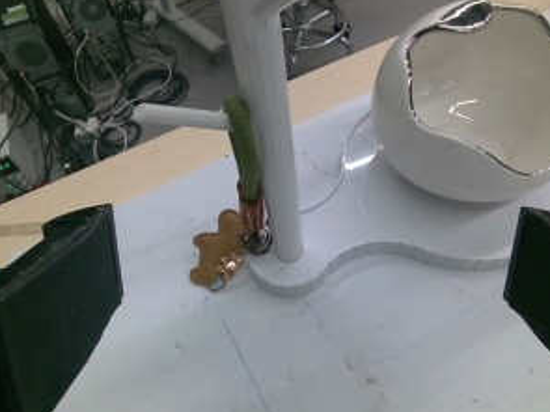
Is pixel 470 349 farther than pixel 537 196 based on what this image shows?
No

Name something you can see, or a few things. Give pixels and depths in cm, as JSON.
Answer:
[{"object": "white egg-shaped bowl", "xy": [481, 96], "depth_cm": 29.8}, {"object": "brown gingerbread-shaped charm", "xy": [217, 256], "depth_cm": 28.2}, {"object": "green strap", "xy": [248, 151], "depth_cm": 18.8}]

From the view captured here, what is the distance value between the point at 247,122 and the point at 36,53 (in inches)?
52.72

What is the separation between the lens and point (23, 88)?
1.274 meters

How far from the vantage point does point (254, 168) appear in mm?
199

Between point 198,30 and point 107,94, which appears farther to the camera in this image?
point 198,30

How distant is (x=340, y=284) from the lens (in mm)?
277

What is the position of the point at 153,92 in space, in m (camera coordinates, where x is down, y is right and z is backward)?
(-0.413, -0.440, -1.457)

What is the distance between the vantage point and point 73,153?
4.301 feet

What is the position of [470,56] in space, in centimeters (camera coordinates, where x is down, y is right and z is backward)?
(-10.6, 13.9, -28.5)

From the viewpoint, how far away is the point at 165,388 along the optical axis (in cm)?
24.8

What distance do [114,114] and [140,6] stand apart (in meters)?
0.674

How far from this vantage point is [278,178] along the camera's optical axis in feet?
0.674

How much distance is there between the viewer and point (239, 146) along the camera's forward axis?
0.607 feet

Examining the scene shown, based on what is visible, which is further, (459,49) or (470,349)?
(459,49)

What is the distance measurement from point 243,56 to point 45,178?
51.99 inches

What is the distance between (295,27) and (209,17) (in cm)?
45.0

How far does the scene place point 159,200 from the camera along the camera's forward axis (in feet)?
1.098
